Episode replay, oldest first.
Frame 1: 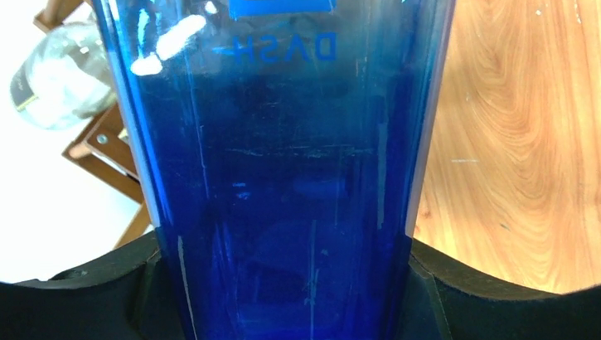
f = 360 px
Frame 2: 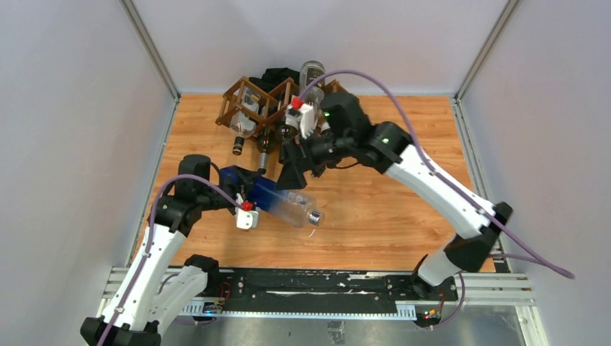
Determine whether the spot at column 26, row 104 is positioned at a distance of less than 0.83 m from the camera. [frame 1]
Yes
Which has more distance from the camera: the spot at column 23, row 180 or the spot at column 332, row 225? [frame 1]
The spot at column 23, row 180
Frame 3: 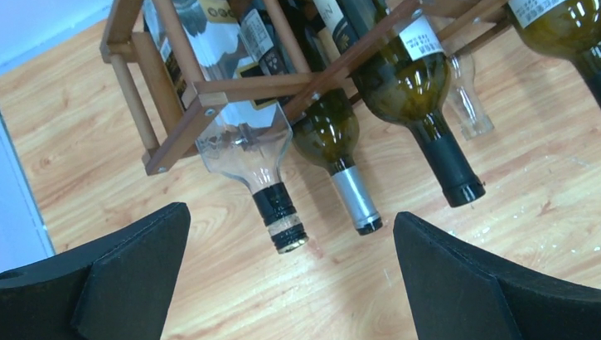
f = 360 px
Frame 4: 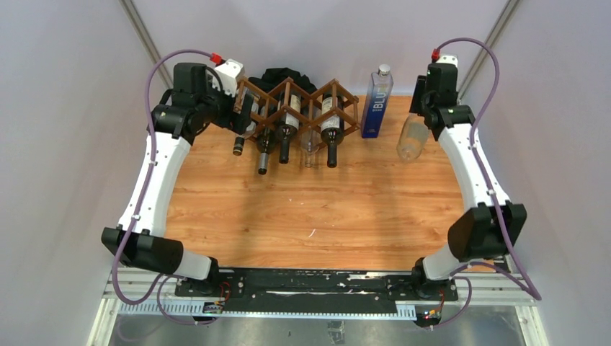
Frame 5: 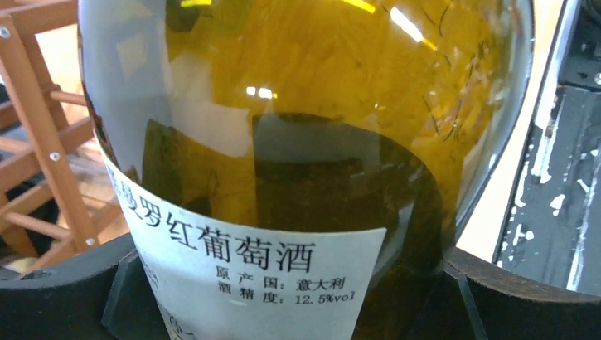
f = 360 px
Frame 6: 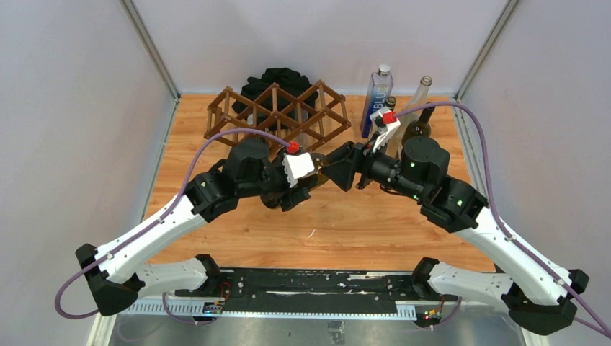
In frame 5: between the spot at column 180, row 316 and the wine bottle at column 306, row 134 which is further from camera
The spot at column 180, row 316
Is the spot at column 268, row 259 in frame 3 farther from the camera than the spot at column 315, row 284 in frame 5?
Yes
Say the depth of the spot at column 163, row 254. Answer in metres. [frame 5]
0.066 m
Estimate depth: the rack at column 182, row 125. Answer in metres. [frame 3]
0.247 m
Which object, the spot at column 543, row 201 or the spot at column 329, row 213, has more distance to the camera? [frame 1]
The spot at column 543, row 201
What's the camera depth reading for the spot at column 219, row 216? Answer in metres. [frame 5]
0.056 m
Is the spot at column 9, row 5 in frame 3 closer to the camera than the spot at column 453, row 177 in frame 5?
No
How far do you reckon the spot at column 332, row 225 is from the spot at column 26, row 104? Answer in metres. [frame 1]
0.403 m
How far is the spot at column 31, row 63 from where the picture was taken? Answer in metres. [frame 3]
0.504 m
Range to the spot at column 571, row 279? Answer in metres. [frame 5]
0.347 m
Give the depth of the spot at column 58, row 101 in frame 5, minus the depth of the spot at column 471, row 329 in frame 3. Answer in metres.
0.331 m
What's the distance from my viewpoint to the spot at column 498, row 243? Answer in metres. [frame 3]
0.434 m
